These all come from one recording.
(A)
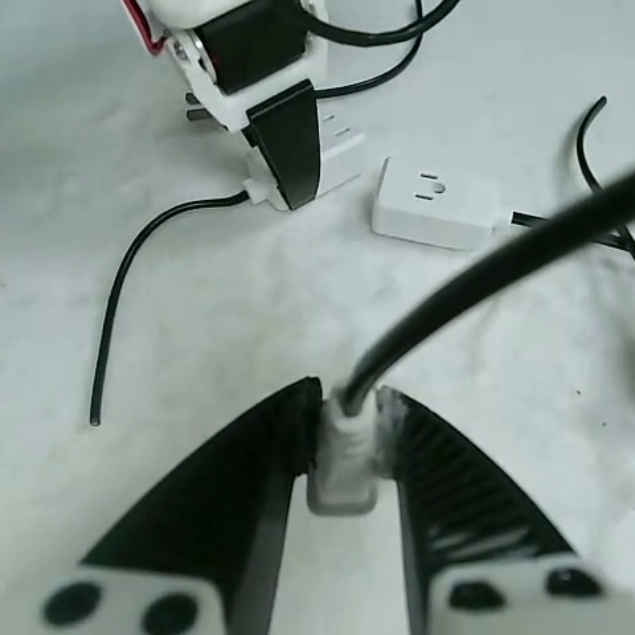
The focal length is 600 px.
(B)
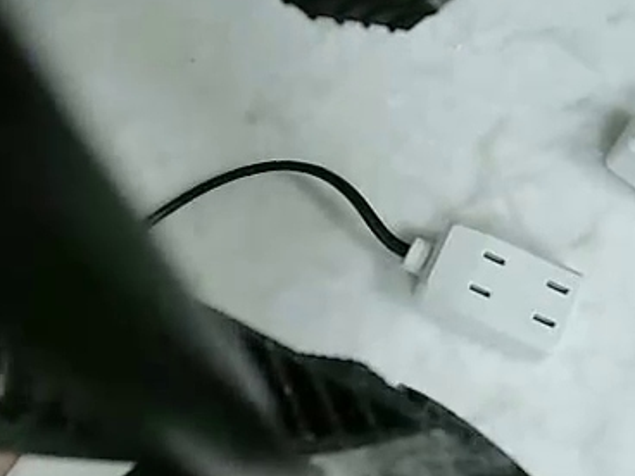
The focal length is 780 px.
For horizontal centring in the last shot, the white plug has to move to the left.
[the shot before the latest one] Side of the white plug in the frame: right.
